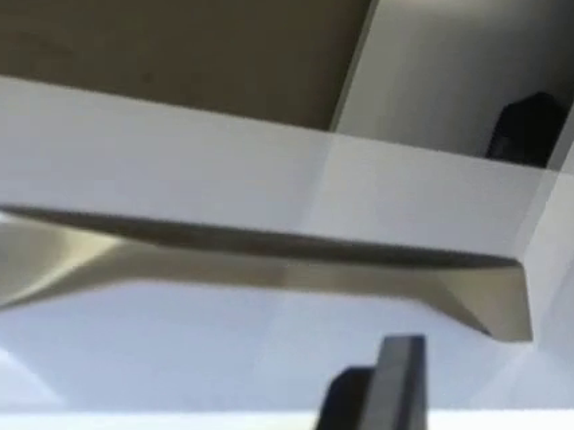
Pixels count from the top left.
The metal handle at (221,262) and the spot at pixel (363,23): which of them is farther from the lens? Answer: Probably the spot at pixel (363,23).
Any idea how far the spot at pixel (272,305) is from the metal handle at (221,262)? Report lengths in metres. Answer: About 0.022 metres apart.
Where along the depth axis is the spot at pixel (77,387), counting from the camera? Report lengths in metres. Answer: Somewhere near 0.237 metres.
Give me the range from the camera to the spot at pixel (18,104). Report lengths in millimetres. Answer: Around 354 millimetres.
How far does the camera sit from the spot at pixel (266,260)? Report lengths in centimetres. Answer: Its depth is about 27.6 centimetres.
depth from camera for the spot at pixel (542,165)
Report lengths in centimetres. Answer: 100.7 centimetres or so.
